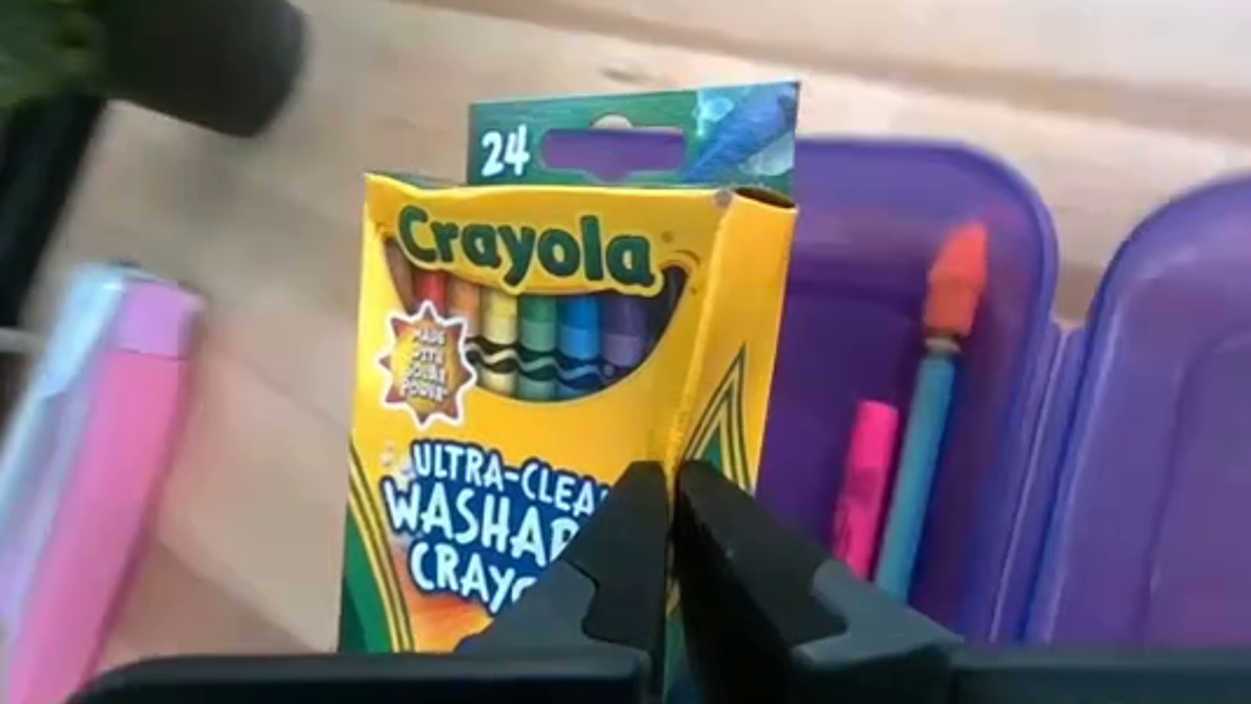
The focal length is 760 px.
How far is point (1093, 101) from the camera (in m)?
0.167
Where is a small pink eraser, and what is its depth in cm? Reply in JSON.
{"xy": [878, 419], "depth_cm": 16.9}
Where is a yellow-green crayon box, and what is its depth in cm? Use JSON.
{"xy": [513, 410], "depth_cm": 12.0}
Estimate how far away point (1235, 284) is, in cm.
14.7
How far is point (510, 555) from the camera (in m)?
0.120
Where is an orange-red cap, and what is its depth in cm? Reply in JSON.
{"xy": [959, 265], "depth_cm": 17.0}
